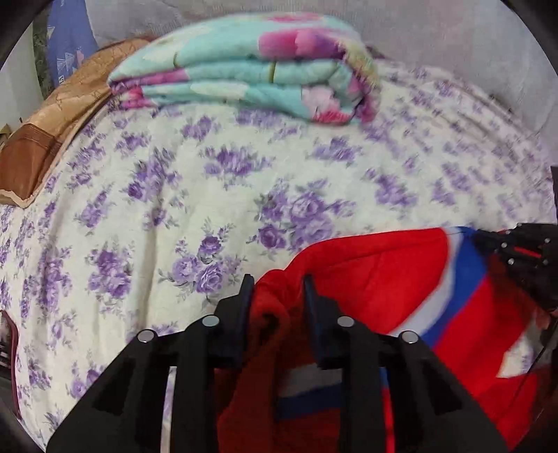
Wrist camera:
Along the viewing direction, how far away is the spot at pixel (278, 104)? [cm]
23.6 cm.
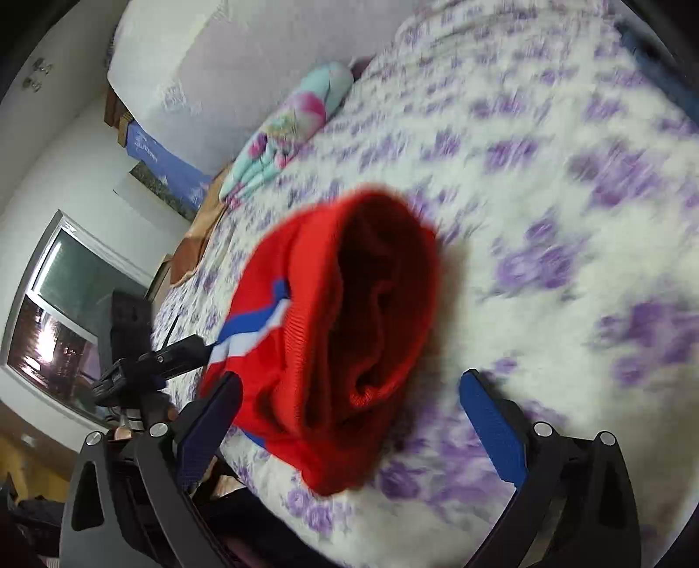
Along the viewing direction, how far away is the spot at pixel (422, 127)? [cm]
24.7 cm.
